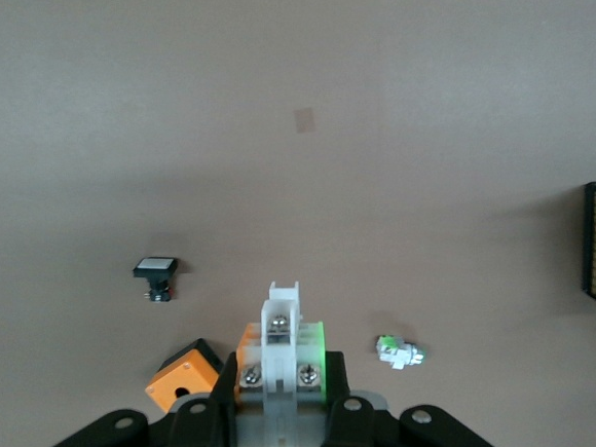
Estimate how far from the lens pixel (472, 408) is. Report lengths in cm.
roughly 59.4 cm
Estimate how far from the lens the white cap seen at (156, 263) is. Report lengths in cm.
roughly 54.7 cm
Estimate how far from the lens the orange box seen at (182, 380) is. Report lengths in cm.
roughly 53.5 cm
